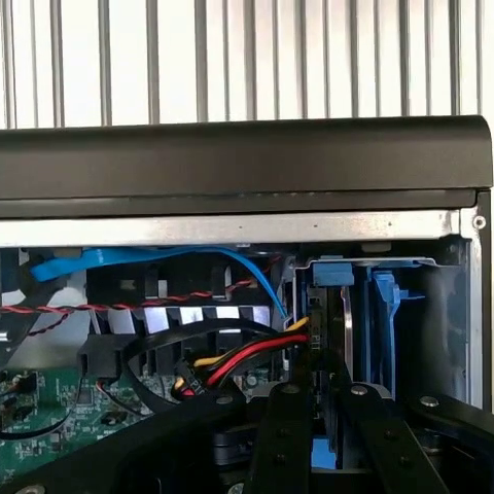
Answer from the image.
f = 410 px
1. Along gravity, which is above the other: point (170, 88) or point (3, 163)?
Point (3, 163)
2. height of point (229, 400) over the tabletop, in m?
0.232 m
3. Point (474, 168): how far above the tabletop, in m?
0.180 m
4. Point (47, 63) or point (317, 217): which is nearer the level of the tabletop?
Point (47, 63)
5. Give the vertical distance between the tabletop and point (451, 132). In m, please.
0.178 m
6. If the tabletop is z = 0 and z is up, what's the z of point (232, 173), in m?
0.179 m
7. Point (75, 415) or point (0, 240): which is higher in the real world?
Point (0, 240)
